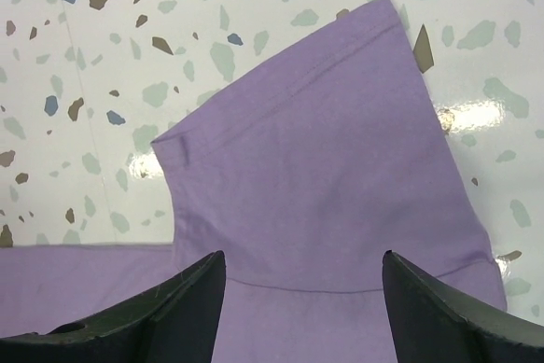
- Would the gripper still be short of the lavender cloth @ [315, 167] after advancing 20 cm in the direction it points? Return JSON.
- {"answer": false}
